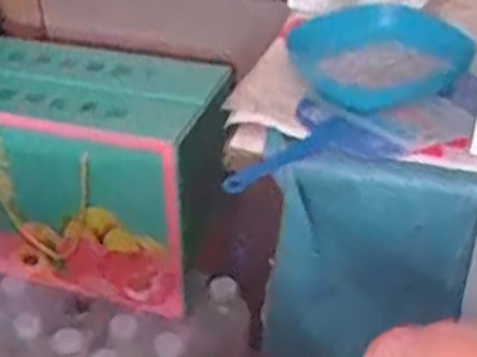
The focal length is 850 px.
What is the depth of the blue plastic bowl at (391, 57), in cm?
70.1
